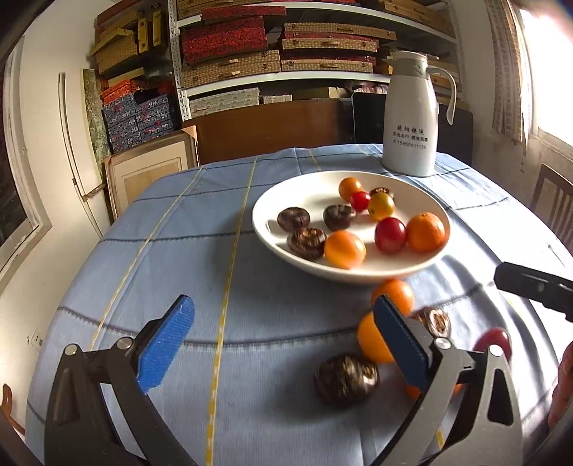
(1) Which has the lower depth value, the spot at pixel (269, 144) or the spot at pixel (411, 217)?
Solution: The spot at pixel (411, 217).
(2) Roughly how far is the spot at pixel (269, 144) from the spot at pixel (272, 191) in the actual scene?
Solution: Roughly 36.6 inches.
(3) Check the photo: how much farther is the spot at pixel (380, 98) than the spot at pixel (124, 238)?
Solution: Roughly 25.2 inches.
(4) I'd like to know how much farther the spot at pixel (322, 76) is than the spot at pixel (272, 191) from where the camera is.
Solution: Roughly 25.5 inches.
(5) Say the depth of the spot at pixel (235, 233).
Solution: Roughly 12.0 inches.
